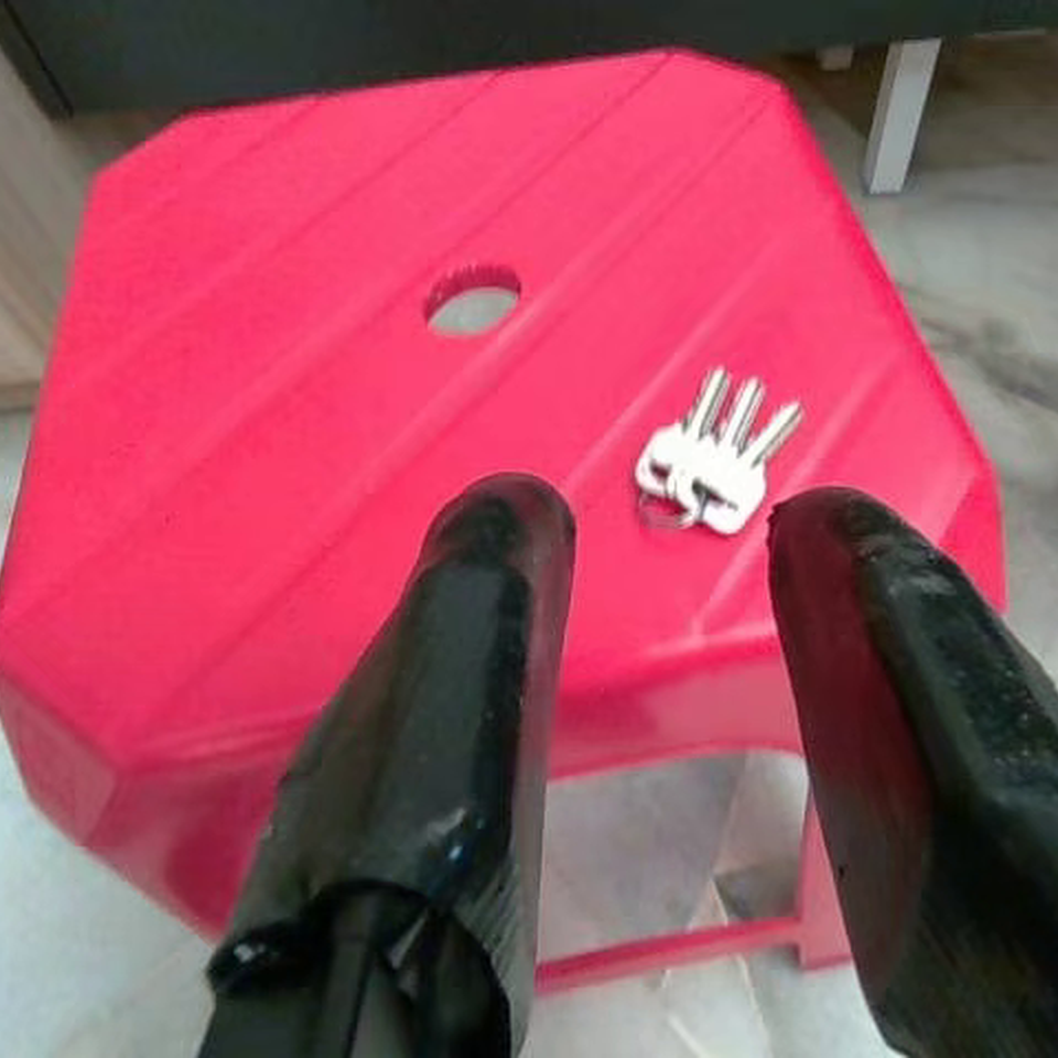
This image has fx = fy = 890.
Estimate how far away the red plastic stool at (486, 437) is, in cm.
24.9
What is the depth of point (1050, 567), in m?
0.709
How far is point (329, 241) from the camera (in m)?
0.297
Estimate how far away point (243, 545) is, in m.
0.235
